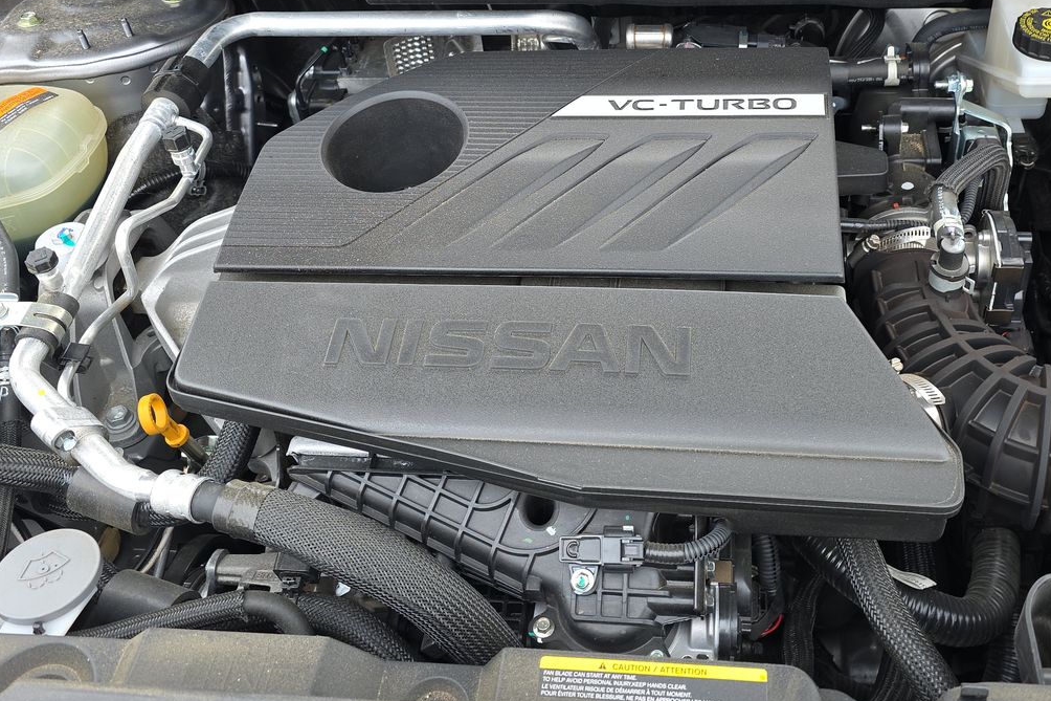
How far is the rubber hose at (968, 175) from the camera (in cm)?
75.0
